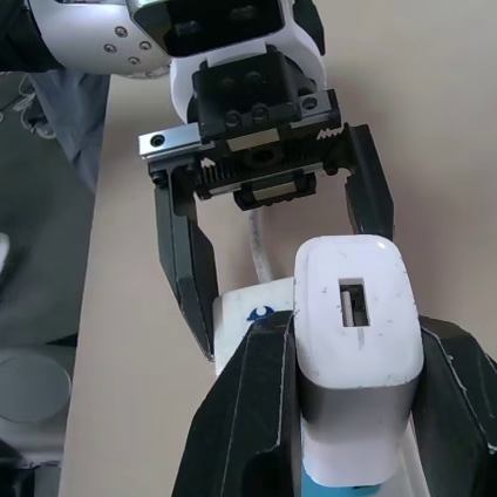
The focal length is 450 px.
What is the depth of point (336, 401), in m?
0.08
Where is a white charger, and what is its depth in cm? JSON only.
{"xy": [359, 342], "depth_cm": 8.0}
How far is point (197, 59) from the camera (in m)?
0.16
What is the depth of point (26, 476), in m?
0.32
